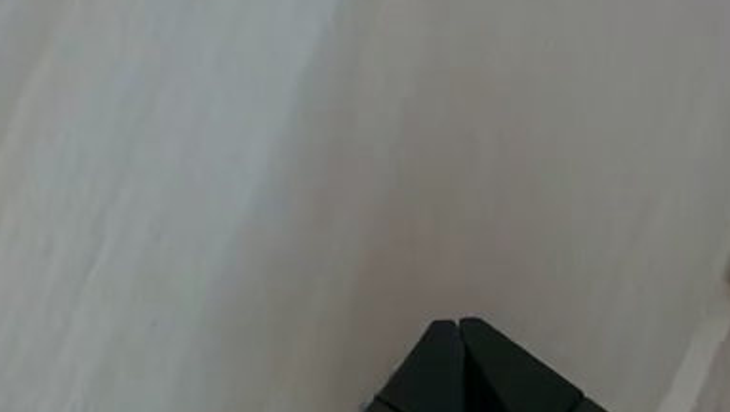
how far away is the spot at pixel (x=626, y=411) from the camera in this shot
28.8 cm or so.
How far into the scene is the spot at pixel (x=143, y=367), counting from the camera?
It's roughly 14.2 cm from the lens.
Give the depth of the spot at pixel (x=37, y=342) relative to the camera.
I'd estimate 14.1 cm.
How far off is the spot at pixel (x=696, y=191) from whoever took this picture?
Approximately 28.2 cm.
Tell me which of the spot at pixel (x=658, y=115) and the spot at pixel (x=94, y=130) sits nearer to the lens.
I'd say the spot at pixel (x=94, y=130).
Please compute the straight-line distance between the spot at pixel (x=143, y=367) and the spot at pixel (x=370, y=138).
That's roughly 7.3 cm.
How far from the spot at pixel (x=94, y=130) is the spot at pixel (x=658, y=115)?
It's about 24.2 cm.
